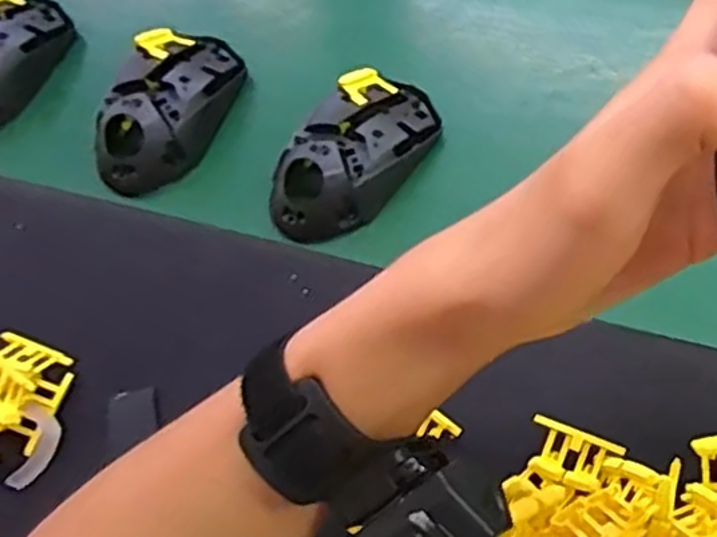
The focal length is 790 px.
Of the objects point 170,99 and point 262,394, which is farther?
point 170,99

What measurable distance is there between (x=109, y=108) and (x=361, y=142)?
0.158m

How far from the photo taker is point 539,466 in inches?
13.96

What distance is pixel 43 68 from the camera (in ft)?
1.926

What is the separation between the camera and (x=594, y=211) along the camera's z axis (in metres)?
0.181

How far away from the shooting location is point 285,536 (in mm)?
292

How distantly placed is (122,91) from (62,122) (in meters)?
0.072

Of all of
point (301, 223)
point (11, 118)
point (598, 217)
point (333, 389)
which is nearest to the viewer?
point (598, 217)

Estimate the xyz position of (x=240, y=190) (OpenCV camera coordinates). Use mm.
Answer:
(-72, -49, 543)

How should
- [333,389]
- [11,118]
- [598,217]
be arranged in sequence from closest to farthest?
[598,217] < [333,389] < [11,118]

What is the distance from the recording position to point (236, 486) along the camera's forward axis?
10.86 inches

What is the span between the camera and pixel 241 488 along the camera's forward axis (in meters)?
0.276

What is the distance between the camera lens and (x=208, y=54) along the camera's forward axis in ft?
1.776

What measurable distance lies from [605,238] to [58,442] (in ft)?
1.120

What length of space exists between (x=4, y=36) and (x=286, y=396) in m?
0.417

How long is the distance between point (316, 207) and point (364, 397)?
22.9 centimetres

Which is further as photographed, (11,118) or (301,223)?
(11,118)

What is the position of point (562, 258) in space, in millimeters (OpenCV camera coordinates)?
(51, -3, 192)

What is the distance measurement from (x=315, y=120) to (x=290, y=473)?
0.262 meters

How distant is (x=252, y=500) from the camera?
0.913ft

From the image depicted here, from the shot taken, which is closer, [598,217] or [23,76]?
[598,217]

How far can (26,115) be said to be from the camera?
1.898 ft

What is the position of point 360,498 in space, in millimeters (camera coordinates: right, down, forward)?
(1, 82, 278)
